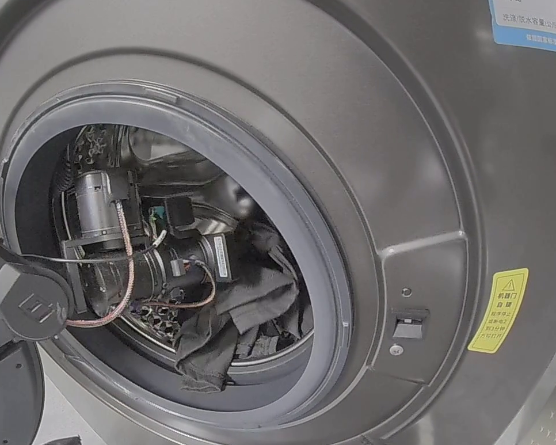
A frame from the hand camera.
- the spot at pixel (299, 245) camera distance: 15.5 centimeters
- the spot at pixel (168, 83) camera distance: 14.1 centimeters
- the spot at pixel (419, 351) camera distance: 16.5 centimeters
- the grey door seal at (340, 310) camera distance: 16.5 centimeters
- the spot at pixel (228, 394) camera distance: 28.7 centimeters
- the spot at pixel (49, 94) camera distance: 15.3 centimeters
